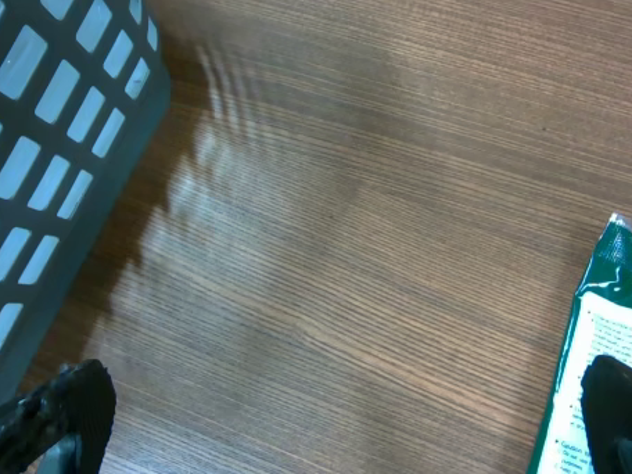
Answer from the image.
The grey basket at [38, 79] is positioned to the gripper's left.
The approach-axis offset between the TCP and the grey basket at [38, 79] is 11.8 cm.
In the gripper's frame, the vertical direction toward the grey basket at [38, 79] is up.
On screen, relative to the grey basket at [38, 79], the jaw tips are lower.
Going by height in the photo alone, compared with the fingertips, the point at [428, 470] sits lower.
